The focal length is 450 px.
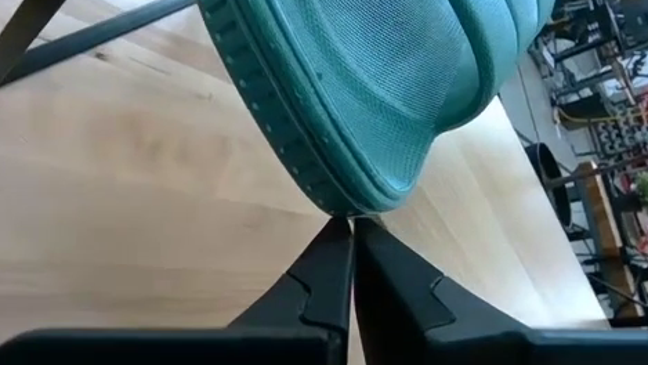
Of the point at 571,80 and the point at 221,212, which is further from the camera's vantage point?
the point at 571,80

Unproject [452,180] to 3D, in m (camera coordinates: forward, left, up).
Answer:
(0.221, -0.063, 0.001)

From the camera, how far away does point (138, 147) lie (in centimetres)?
26.0

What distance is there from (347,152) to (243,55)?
0.095 ft

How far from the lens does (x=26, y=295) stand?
0.653ft

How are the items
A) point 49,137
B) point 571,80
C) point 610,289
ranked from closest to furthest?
point 49,137, point 610,289, point 571,80

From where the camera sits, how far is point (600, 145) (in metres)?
4.630

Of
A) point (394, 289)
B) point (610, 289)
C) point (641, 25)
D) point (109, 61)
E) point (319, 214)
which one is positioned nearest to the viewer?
point (394, 289)

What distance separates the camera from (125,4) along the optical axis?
0.910ft

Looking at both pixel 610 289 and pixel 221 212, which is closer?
pixel 221 212

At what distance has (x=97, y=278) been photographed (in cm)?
22.4

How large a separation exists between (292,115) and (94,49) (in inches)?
8.53

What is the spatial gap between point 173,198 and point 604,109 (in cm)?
533.8

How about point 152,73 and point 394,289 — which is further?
point 152,73

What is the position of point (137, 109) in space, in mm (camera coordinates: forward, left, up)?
(266, 112, 44)

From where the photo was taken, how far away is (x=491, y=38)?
115 mm

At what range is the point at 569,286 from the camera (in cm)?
31.8

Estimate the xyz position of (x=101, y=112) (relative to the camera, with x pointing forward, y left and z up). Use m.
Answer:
(0.247, 0.125, 0.039)

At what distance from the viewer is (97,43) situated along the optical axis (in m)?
0.255

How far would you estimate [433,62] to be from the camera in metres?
0.121

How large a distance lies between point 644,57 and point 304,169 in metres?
5.275

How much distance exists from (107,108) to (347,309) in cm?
23.4

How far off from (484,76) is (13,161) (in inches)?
8.29
